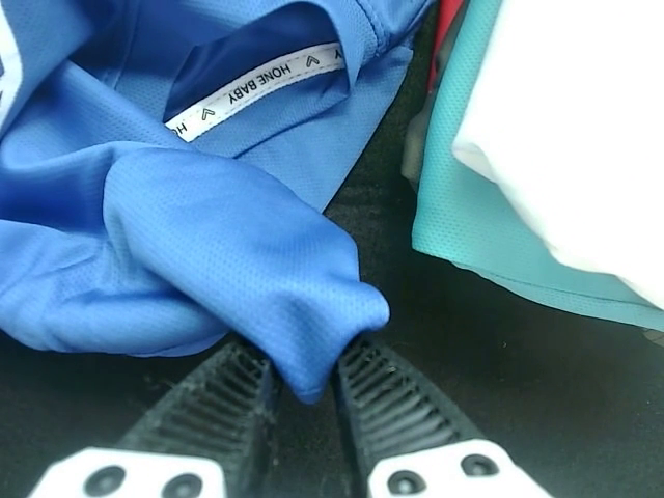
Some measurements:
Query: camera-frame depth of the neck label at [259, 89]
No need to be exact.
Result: about 170 mm
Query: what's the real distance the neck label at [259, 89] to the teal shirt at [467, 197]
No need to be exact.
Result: about 83 mm
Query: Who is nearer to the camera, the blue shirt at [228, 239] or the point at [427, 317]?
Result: the blue shirt at [228, 239]
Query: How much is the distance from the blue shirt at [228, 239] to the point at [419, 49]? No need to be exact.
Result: about 133 mm
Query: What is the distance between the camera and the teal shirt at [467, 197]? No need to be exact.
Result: about 142 mm
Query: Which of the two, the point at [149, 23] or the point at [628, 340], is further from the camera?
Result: the point at [628, 340]
